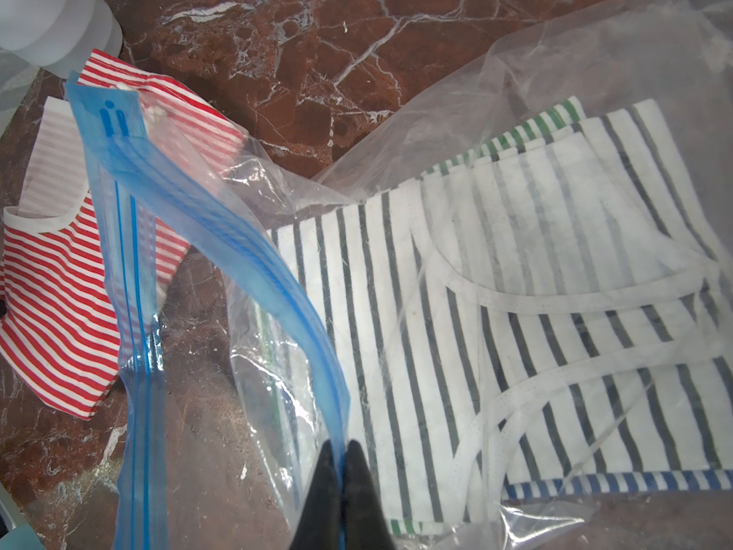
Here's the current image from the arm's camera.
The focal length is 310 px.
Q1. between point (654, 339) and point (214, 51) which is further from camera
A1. Point (214, 51)

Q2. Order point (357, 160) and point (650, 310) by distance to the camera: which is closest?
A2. Point (650, 310)

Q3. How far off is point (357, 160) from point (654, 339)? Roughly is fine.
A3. ~9 inches

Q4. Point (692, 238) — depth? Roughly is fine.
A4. ~8 inches

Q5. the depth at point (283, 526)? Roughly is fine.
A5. ~9 inches

